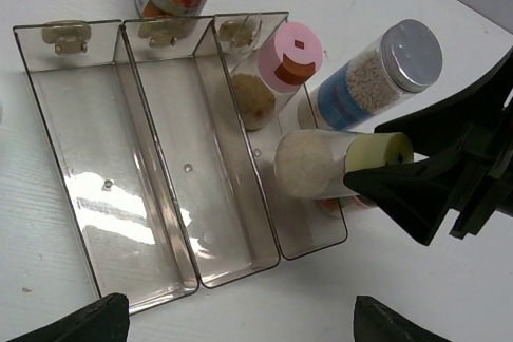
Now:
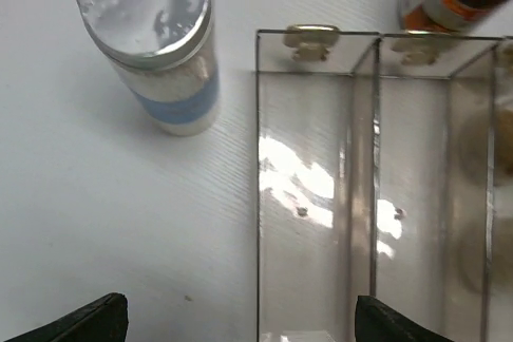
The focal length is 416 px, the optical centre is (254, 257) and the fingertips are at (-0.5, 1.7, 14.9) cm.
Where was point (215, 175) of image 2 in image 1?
[17, 171]
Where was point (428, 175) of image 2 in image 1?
[201, 134]
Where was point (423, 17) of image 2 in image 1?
[155, 9]
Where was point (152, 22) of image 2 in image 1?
out of view
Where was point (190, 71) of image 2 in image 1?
out of view
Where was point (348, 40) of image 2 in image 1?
[98, 30]
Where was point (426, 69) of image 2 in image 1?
[172, 49]
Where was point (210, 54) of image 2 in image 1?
out of view
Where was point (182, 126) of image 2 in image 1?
out of view
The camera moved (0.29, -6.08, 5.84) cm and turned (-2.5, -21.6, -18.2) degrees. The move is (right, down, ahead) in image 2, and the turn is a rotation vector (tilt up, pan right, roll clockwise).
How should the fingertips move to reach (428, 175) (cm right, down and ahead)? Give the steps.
In image 1: (201, 134)
Lens distortion: small
With the camera's turn undone = (201, 134) rotated by (2.5, 21.6, 18.2) degrees = (405, 123)
Disparity in y = 123 − 175 = -52 px
Pixels from centre = 123 − 257 = -134 px
Depth = (focal length × move down − pixels from centre × move ahead) / disparity = (416 × (-6.08) − (-134) × 5.84) / (-52) = (-2529.28 − (-782.56)) / (-52) = -1746.72 / (-52) = 33.6 cm
Right of the camera = (x − centre x) × depth / focal length = (428 − 254) × 33.6 / 416 = 14.1 cm
Down from the camera = (y − centre y) × depth / focal length = (175 − 257) × 33.6 / 416 = -6.6 cm
Offset = (right, down, depth) − fingertips = (14.1, -6.6, 33.6) − (-0.5, 1.7, 14.9) = (14.6, -8.3, 18.7) cm
Would closing now pinch that exact spot? no
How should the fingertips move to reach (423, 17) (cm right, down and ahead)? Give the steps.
In image 1: (155, 9)
Lens distortion: small
With the camera's turn undone = (155, 9) rotated by (2.5, 21.6, 18.2) degrees = (400, -15)
Disparity in y = -15 − 17 = -32 px
Pixels from centre = -15 − 257 = -272 px
Depth = (focal length × move down − pixels from centre × move ahead) / disparity = (416 × (-6.08) − (-272) × 5.84) / (-32) = (-2529.28 − (-1588.48)) / (-32) = -940.8 / (-32) = 29.4 cm
Right of the camera ≈ 12.2 cm
Down from the camera ≈ -17.2 cm
Offset = (right, down, depth) − fingertips = (12.2, -17.2, 29.4) − (-0.5, 1.7, 14.9) = (12.7, -18.9, 14.5) cm
Would closing now pinch that exact spot? no
